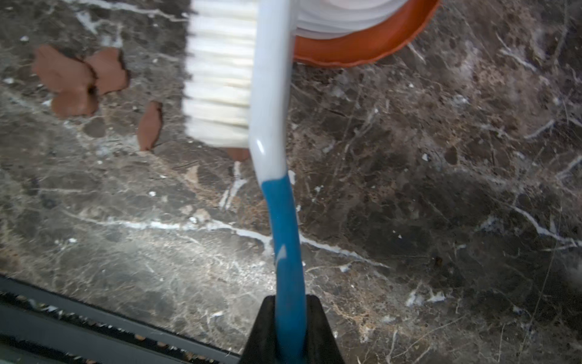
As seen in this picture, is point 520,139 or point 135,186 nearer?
point 135,186

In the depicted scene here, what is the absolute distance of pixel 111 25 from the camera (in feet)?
0.55

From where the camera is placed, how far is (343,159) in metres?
0.19

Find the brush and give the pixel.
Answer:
[272, 94]

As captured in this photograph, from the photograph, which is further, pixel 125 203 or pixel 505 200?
pixel 505 200

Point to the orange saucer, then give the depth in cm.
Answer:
[362, 50], 18.7 cm

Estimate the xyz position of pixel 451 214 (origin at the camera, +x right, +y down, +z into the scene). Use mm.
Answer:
(167, 27, 208)

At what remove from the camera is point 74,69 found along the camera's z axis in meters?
0.17

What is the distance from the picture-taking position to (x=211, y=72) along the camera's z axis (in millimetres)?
80

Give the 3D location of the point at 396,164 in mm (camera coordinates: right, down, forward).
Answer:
(107, -20, 200)

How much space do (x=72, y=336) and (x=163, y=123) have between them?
17.8 centimetres

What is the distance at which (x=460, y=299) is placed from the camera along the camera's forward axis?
0.21m

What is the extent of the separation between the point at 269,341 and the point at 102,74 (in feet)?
0.72

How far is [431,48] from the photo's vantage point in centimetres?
20.4

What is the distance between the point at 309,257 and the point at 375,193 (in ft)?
0.28

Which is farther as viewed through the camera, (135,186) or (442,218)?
(442,218)

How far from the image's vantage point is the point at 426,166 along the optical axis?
0.20 m

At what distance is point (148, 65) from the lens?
0.562 ft

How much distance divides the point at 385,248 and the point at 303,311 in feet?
0.52
